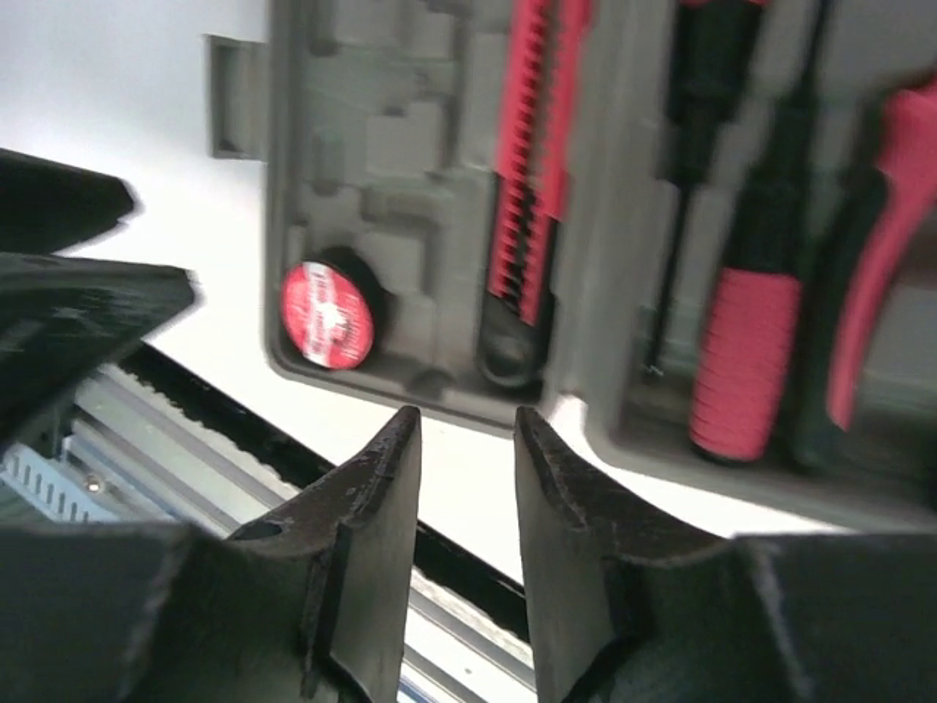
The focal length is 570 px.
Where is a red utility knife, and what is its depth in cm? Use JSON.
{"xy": [548, 28], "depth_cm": 17.2}
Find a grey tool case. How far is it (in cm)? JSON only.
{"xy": [366, 103], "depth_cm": 20.4}
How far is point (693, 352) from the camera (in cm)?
17.6
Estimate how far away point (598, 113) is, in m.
0.16
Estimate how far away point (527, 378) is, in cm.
19.0
